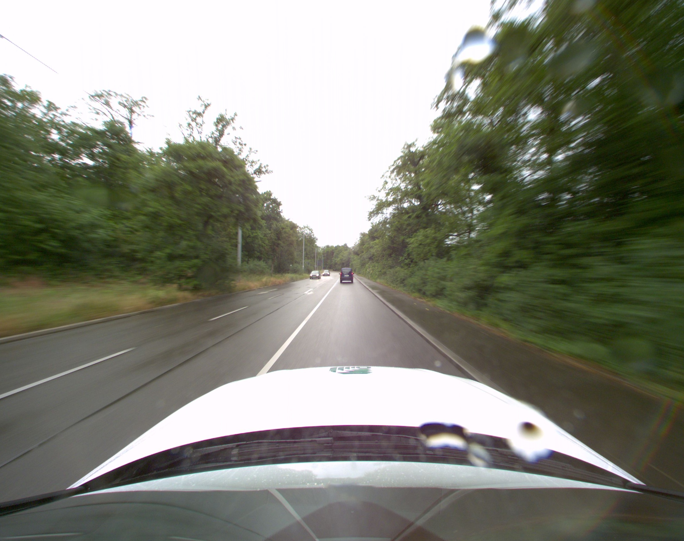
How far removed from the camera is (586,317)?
4420 mm

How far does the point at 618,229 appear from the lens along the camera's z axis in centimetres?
448

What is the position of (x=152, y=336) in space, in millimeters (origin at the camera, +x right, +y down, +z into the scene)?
(-4598, 1568, 6055)

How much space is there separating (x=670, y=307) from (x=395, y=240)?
18000 mm

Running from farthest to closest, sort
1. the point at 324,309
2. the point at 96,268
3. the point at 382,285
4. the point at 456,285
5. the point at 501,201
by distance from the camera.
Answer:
the point at 382,285 > the point at 96,268 > the point at 324,309 > the point at 456,285 > the point at 501,201

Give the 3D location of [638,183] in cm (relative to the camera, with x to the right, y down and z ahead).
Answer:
(569, -165, 499)

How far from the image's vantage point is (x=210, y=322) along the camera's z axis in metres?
7.68

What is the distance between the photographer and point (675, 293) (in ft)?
10.4

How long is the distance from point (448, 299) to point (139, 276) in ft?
66.3

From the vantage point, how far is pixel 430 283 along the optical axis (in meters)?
12.1

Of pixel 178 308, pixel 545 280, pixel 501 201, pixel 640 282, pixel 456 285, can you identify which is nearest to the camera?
pixel 640 282

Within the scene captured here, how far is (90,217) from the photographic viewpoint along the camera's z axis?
1414 centimetres

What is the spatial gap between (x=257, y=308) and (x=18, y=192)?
1319 centimetres

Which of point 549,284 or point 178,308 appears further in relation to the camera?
point 178,308

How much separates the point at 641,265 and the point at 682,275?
1.49ft

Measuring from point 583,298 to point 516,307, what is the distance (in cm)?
116

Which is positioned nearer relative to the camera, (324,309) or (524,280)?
(524,280)

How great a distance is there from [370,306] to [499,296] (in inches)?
208

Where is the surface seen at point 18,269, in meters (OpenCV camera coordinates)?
(-15.51, 0.01, 12.08)

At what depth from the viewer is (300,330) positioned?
6.61 metres

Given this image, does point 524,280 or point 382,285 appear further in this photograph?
point 382,285

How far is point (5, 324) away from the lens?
579cm

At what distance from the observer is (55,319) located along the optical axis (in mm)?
6735
